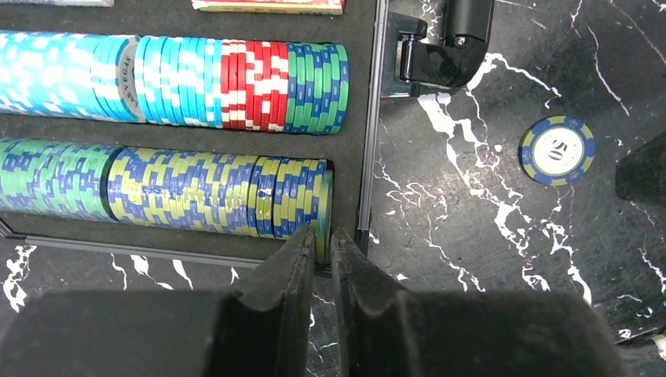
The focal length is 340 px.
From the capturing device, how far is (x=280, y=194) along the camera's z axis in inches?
5.81

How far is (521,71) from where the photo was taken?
19.0 centimetres

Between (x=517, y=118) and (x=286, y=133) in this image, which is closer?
(x=286, y=133)

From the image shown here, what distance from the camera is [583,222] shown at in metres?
0.20

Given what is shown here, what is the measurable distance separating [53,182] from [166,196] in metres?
0.06

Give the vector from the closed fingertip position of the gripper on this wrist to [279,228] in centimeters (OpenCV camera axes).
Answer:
(-1.9, -0.1, 0.4)

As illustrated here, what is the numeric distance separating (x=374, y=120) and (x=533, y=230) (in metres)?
0.13

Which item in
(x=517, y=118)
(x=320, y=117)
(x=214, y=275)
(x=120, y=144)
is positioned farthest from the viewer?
(x=214, y=275)

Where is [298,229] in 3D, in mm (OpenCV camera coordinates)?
(-11, 15, 134)

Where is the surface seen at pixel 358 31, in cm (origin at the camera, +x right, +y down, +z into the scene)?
(1.4, -6.9, 14.7)

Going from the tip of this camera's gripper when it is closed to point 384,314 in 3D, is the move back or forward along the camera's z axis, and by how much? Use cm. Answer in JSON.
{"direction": "back", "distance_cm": 10.8}

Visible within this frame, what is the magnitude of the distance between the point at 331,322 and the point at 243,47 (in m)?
0.18

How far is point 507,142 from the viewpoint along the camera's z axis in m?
0.20

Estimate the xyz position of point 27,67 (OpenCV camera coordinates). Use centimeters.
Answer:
(-13.1, -5.4, 14.7)

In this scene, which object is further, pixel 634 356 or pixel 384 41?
pixel 634 356

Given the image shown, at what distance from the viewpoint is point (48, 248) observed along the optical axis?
9.43 inches

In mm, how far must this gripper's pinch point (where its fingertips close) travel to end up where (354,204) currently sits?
23

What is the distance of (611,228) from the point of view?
0.655ft

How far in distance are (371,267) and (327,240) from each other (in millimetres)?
65

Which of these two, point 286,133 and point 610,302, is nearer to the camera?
point 286,133

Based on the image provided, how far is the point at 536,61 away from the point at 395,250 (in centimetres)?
13.6

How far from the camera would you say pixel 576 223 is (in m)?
0.20

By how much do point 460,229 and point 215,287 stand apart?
0.17 m

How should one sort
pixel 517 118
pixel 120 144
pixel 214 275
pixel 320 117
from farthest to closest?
1. pixel 214 275
2. pixel 517 118
3. pixel 120 144
4. pixel 320 117

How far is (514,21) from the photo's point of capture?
0.611 ft

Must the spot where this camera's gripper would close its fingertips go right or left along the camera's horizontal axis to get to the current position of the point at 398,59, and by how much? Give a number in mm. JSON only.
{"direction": "right", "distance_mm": 35}

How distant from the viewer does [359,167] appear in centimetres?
15.8
